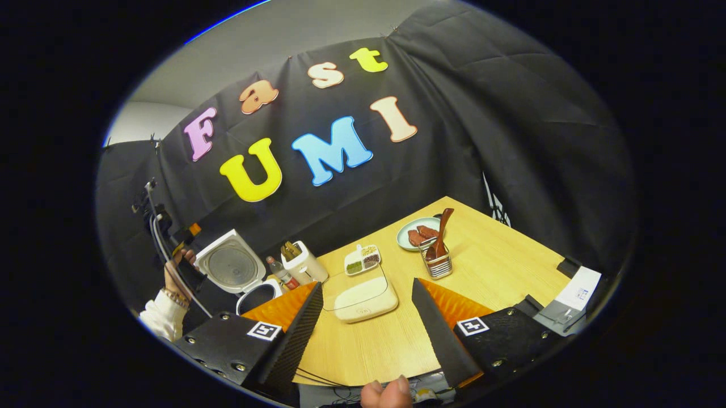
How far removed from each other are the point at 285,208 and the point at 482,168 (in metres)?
1.13

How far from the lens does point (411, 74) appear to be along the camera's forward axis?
2.648 feet

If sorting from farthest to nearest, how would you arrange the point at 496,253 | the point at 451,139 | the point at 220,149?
1. the point at 451,139
2. the point at 220,149
3. the point at 496,253

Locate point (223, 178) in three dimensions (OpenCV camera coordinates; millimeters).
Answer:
(-755, -181, 745)

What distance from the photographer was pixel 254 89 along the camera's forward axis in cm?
66.5

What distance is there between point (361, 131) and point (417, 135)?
319mm

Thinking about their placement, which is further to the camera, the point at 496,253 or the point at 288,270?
the point at 288,270

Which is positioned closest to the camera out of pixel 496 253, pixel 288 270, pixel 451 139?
pixel 496 253

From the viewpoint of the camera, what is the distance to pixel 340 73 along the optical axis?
0.76 m

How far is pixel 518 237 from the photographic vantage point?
1.402 feet

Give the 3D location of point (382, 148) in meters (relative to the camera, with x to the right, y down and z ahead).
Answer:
(0.094, -0.360, 0.929)

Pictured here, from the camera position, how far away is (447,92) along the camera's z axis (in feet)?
2.43

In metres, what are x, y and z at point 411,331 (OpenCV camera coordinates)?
(0.119, 0.357, 0.353)

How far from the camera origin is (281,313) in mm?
89

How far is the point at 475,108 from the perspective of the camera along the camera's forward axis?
0.68 m

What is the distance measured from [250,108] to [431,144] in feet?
3.43

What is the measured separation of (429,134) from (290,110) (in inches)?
30.63

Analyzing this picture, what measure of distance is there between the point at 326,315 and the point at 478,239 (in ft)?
1.96

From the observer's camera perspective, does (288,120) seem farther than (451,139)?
No

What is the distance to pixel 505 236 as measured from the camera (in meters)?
0.47

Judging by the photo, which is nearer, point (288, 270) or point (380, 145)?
point (288, 270)

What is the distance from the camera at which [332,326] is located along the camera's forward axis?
0.46 meters

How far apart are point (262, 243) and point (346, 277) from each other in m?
0.55
